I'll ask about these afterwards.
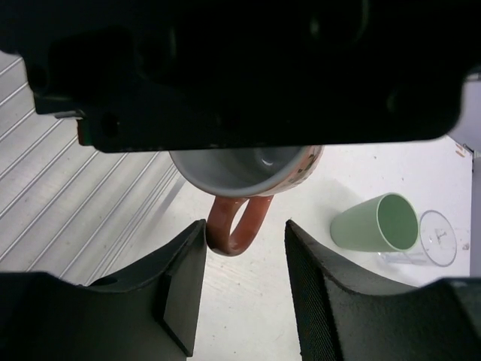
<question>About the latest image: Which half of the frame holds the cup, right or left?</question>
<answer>right</answer>
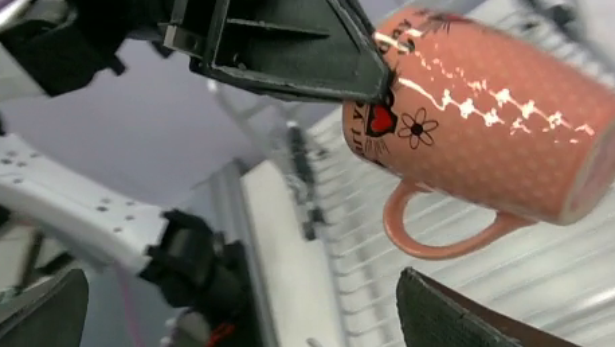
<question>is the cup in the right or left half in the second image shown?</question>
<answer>right</answer>
